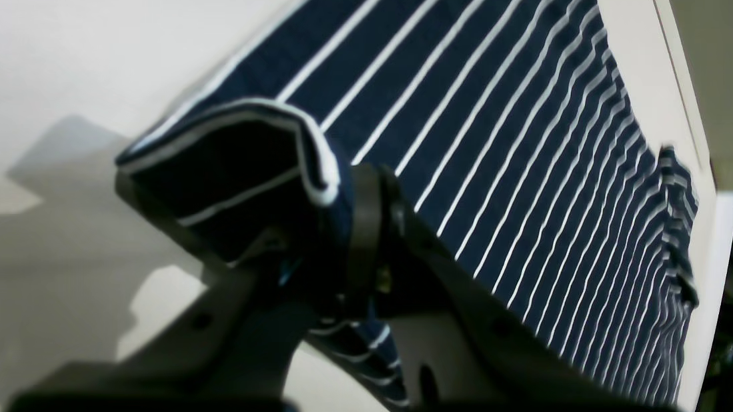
> Compare the depth of point 26,343 and point 325,75. Which is farther?
point 325,75
> I want the one farther from the camera, point 364,99 or point 30,345.
point 364,99
> depth from camera for point 161,315
I need it in cm. Leave out the unit.
16.7
> Point 63,337 is how far from the camera (cm)? Leave out the unit.
14.8
> Tell me the distance between point 26,343 and point 401,135. I need it in cm. Leave out the unit.
20.6
> How far away does point 401,135 sit from the point where this was shot (cm)? Leave out the unit.
22.6
> Estimate the true distance between point 63,337 and point 161,315. I need it in cm. Leave out the unit.
3.7
> I'd like to know the distance between point 364,99 and point 30,345. I need it in cm. Leave out the unit.
19.3
